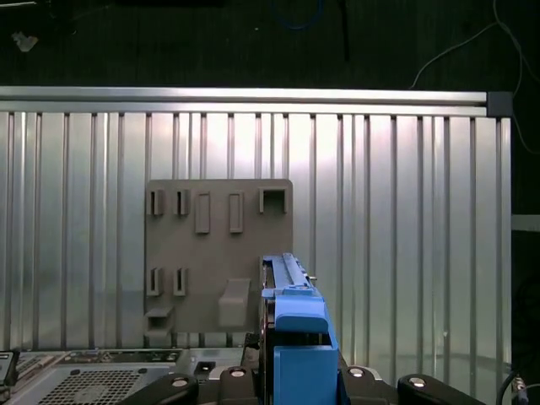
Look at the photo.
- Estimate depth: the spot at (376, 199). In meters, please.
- 0.485 meters.
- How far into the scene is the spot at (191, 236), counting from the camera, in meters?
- 0.470 meters.
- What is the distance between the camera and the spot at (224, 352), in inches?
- 18.4 inches.
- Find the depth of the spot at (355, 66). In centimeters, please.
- 125.8 centimeters.
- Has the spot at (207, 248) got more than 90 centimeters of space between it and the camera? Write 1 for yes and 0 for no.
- 0
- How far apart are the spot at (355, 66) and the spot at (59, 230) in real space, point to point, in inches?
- 45.4 inches.
